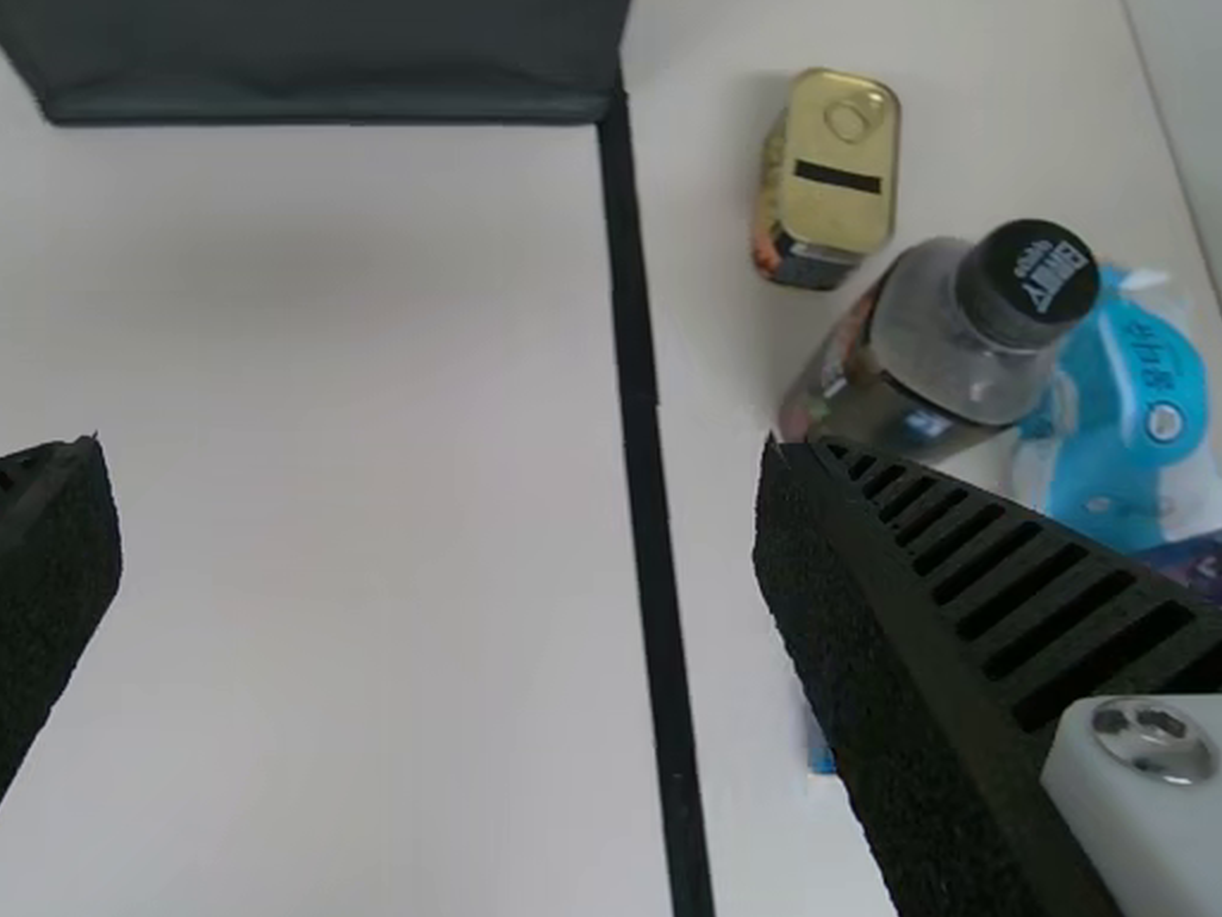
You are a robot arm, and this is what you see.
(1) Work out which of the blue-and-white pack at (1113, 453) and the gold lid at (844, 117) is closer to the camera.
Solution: The blue-and-white pack, it seems.
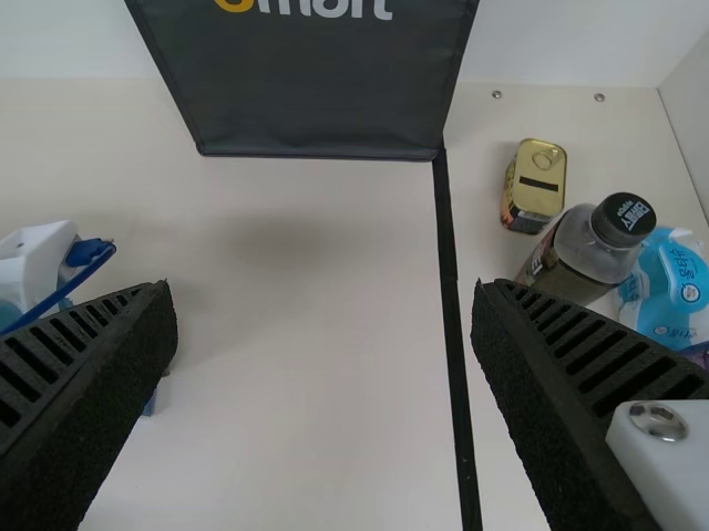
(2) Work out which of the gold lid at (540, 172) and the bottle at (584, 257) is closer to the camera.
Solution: The bottle, it seems.
